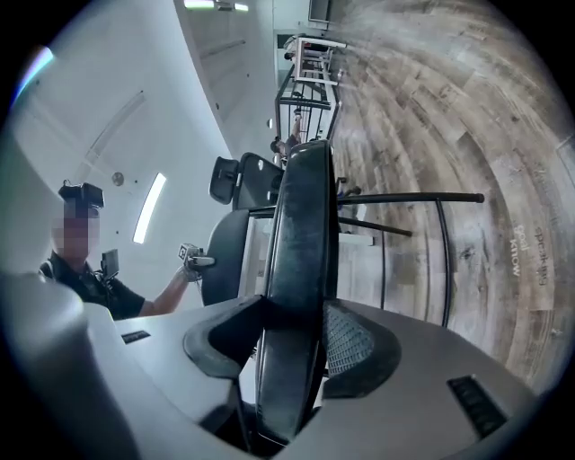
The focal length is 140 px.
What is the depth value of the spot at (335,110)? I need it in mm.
The spot at (335,110) sits about 1644mm away.

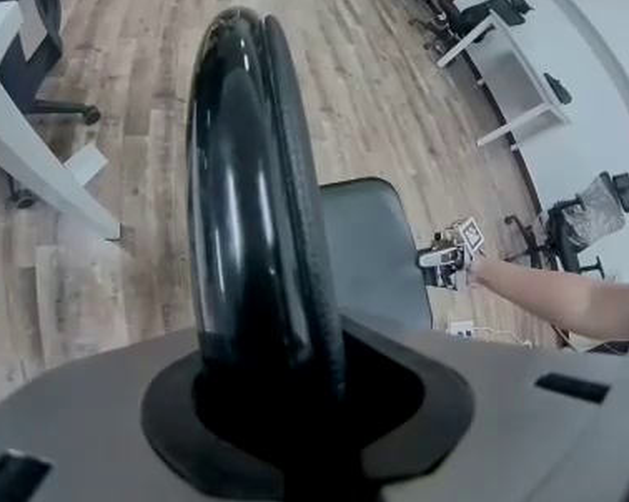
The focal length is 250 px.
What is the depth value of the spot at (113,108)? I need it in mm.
The spot at (113,108) sits about 676mm away.

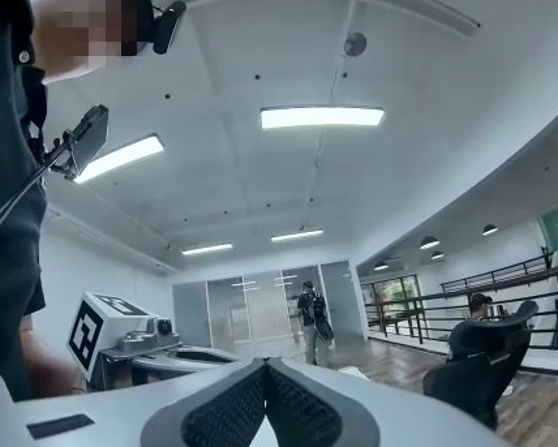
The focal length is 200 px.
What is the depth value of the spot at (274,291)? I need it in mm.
The spot at (274,291) sits about 4959mm away.

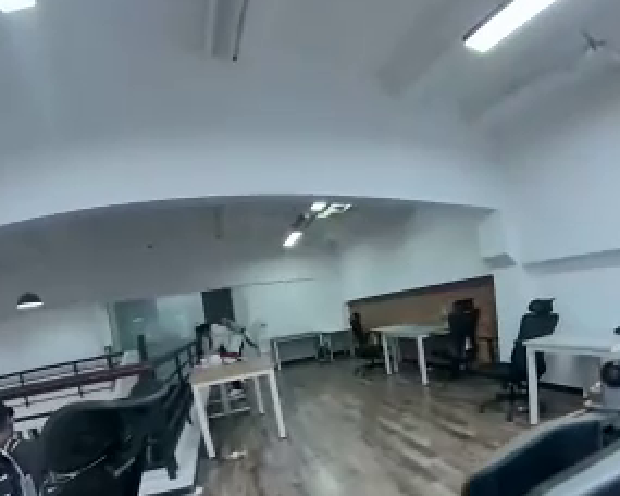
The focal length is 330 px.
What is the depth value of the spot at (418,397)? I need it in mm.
The spot at (418,397) sits about 3475mm away.

